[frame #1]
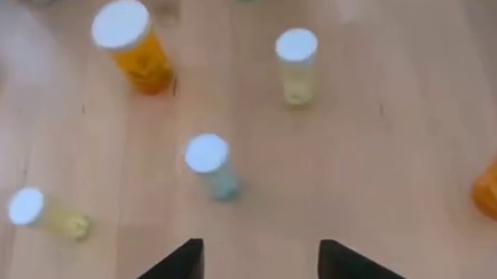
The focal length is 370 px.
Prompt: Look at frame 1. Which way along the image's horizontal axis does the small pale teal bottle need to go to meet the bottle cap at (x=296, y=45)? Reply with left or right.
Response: Right

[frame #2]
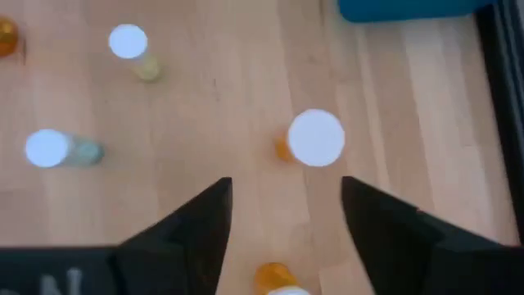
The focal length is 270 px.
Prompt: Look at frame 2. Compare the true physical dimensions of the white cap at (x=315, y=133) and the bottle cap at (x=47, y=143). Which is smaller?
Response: The bottle cap

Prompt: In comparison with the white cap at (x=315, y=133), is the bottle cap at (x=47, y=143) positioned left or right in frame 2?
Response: Left

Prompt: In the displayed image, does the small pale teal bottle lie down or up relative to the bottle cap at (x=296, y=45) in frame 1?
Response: Down

